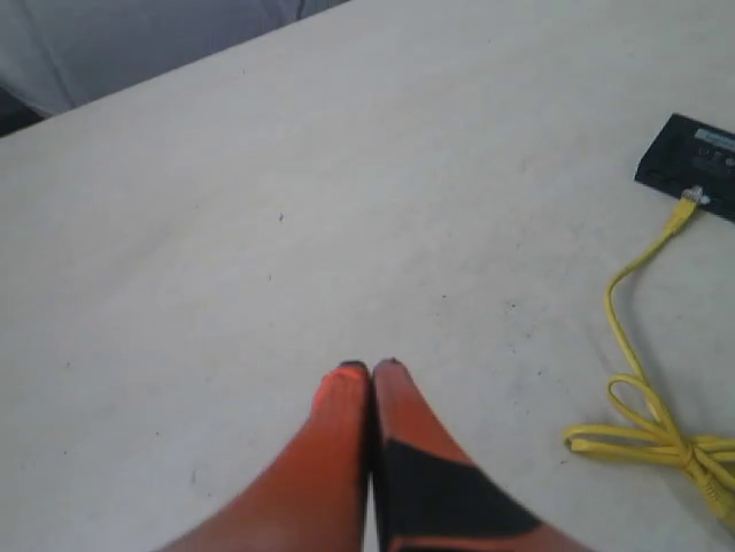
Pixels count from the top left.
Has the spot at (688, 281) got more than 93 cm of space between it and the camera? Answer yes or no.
no
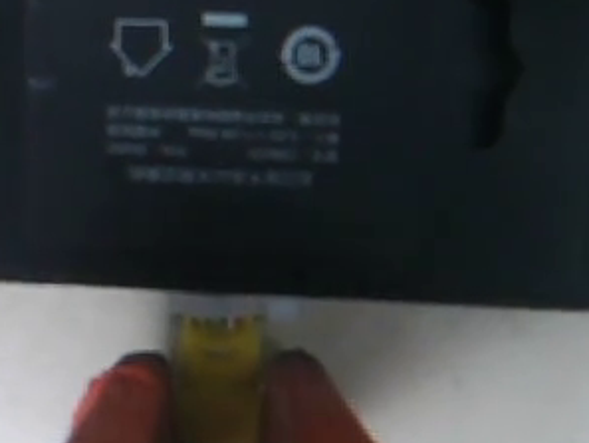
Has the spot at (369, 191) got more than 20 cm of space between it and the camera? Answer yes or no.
no
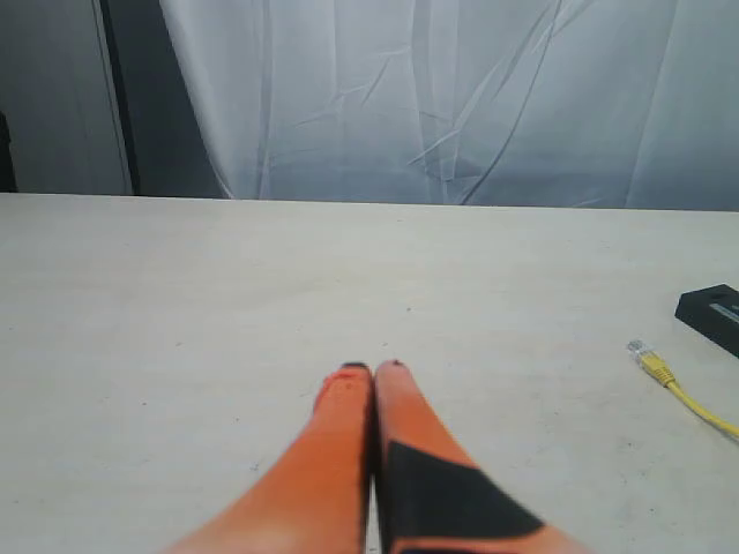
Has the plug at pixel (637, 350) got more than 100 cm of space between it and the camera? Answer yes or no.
no
